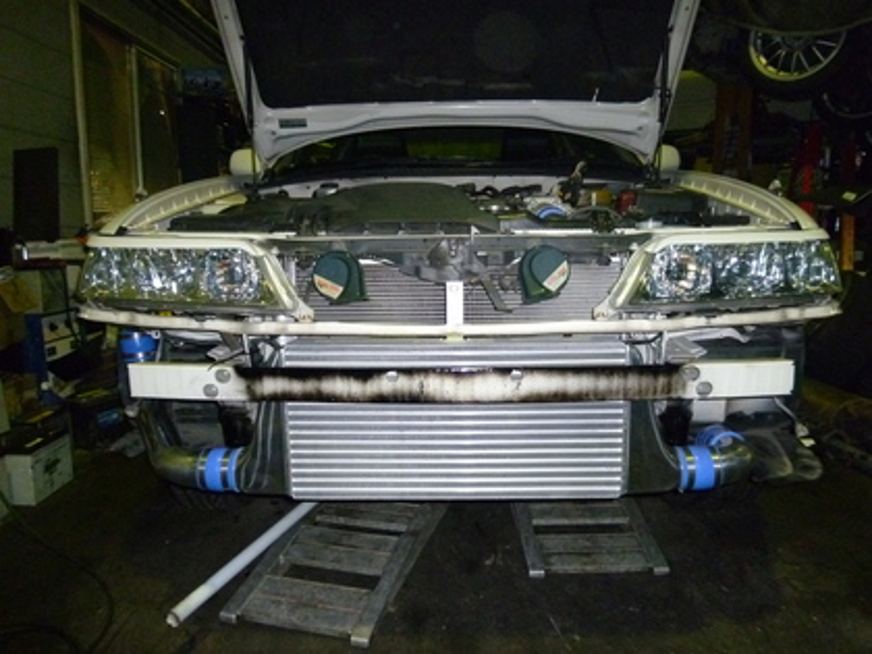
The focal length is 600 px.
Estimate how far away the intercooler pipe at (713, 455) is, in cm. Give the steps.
Opposite edges: (676, 457), (752, 457)
Actual size ≈ 14.9 cm
Apparent size = 752 - 676 = 76 px
Distance from the camera = focal length × actual size / apparent size = 600 × 14.9 / 76 = 117.6 cm
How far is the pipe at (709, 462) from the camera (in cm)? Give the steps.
Opposite edges: (676, 458), (751, 458)
Actual size ≈ 14.7 cm
Apparent size = 751 - 676 = 75 px
Distance from the camera = focal length × actual size / apparent size = 600 × 14.7 / 75 = 117.6 cm
